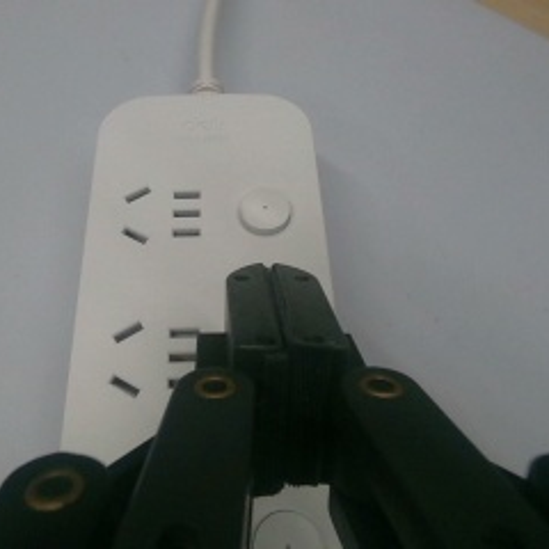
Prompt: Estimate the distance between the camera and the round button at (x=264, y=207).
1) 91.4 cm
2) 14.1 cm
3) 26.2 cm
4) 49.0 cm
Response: 2

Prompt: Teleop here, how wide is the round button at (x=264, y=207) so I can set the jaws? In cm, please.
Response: 1.5 cm.

